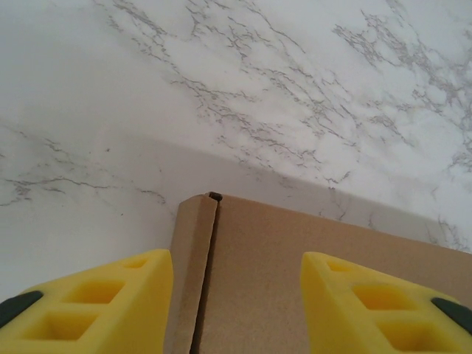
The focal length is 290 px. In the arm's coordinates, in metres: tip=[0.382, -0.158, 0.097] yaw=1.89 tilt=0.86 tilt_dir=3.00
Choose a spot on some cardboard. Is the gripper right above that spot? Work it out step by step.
Cardboard: pixel (295, 258)
Going straight down, the gripper lands at: (196, 258)
Error right in the picture ≈ 0.056 m
Error up in the picture ≈ 0.000 m
Picture right, in the arm's axes = (cos(yaw), sin(yaw)) = (cos(1.89), sin(1.89)) = (-0.314, 0.949)
Picture up, in the arm's axes = (-sin(yaw), cos(yaw)) = (-0.949, -0.314)
Move = error right × picture right + error up × picture up = 0.056 × (-0.314, 0.949) + 0.000 × (-0.949, -0.314) = (-0.018, 0.053) m
Goal = tip + move = (0.382, -0.158) + (-0.018, 0.053) = (0.364, -0.105) m
Distance to move = √((-0.018)² + 0.053²) = 0.056 m
Lined up (within 0.02 m)? 0.056 ≥ 0.02, so no
